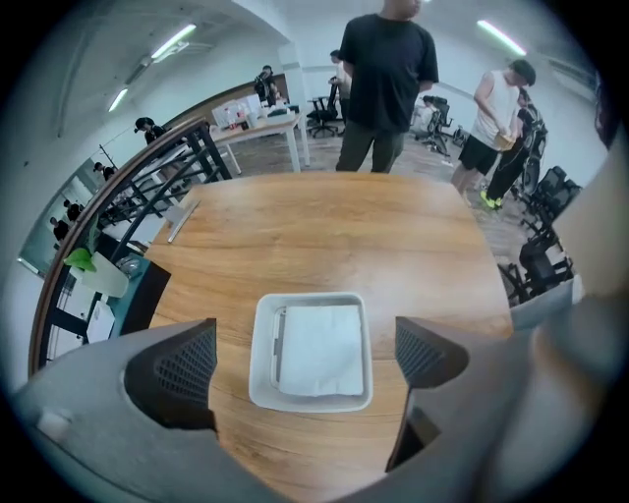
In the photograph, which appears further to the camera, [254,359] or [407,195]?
[407,195]

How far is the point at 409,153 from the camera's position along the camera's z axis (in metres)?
2.02

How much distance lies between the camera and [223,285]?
259 mm

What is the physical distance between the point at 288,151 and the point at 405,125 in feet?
7.12

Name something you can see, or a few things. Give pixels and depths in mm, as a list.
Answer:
- shallow white container [260,339]: 156 mm
- wooden table [324,237]: 297 mm

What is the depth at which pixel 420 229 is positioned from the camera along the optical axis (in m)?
0.28

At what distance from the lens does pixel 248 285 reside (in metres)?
0.26

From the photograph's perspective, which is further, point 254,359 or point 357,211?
point 357,211

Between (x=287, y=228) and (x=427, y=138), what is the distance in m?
4.19

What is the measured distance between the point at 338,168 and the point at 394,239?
95.5cm

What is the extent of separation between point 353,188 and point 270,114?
3.569ft

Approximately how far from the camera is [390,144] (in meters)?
0.74

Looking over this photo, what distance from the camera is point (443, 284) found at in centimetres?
21.6

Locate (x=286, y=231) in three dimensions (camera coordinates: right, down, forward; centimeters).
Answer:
(-5.3, -3.9, 31.5)

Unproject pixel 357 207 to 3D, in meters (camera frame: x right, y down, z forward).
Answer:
(0.107, -0.097, 0.333)

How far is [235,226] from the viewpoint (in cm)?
34.1

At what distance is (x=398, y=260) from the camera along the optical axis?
25.2 centimetres

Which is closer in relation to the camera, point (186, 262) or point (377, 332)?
point (377, 332)
